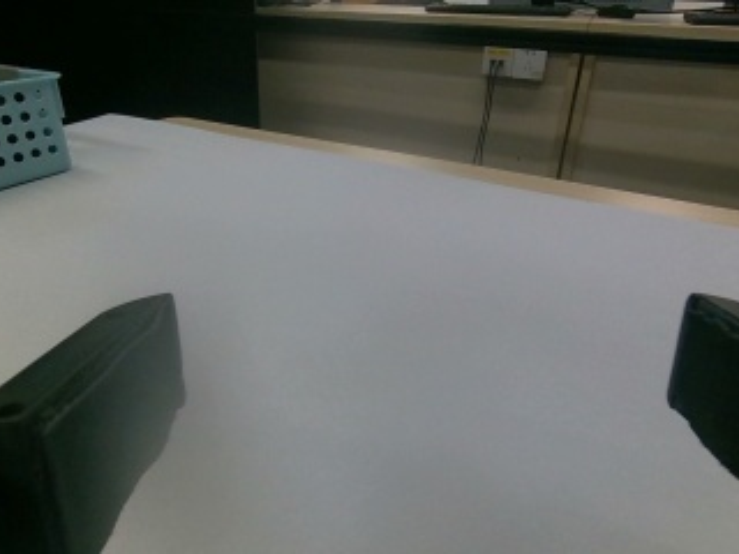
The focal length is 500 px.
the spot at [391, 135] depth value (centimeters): 164.7
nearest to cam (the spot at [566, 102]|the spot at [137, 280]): spot at [137, 280]
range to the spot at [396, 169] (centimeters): 47.7
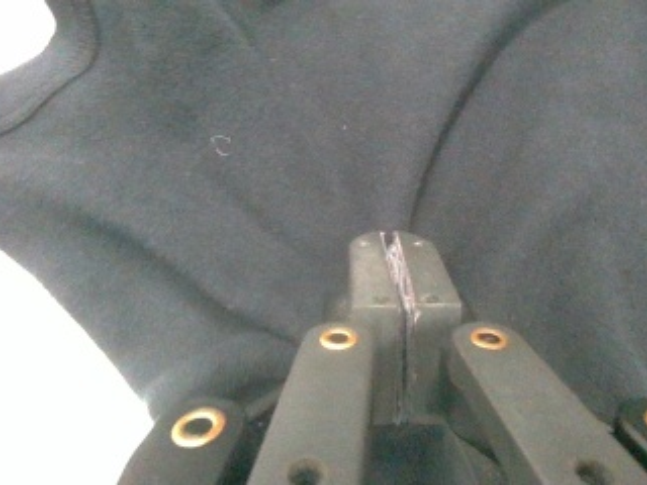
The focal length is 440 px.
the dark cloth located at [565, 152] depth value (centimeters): 14.4
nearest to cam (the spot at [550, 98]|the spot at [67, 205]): spot at [67, 205]
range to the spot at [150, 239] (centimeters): 12.6
